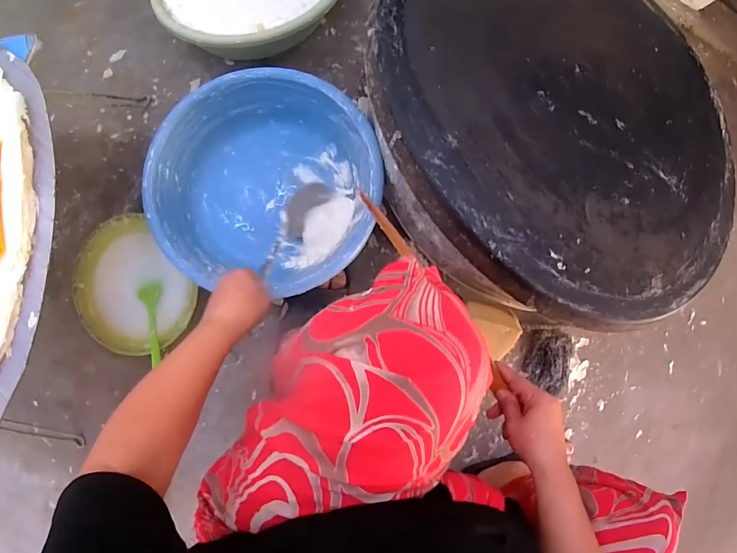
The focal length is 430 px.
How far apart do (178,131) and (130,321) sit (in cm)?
31.3

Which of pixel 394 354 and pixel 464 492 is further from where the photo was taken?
pixel 464 492

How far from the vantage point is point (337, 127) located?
657 millimetres

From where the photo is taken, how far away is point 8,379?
32.4 centimetres

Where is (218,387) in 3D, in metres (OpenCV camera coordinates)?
(-0.251, 0.187, 0.673)

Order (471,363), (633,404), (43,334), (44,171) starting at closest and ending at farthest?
(471,363) → (44,171) → (43,334) → (633,404)

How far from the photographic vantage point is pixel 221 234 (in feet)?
2.24

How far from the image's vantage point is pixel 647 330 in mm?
806

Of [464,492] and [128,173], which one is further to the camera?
[128,173]

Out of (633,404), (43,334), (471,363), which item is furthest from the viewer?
(633,404)

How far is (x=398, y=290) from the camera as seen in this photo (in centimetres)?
31.7

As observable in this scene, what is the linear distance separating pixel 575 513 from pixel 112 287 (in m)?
0.73

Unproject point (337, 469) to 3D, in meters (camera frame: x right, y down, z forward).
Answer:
(-0.020, 0.142, 0.294)

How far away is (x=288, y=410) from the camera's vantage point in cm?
33.1

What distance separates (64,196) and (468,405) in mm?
771

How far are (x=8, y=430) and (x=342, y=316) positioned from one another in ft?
2.65

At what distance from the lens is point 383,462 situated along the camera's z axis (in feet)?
0.93

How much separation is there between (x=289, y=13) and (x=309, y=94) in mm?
155

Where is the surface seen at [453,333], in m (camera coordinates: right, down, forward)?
(0.057, 0.037, 0.281)

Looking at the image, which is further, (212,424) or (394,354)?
(212,424)

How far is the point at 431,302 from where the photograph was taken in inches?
11.78

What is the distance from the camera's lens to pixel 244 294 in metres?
0.45

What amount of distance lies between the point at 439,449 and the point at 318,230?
45.5cm
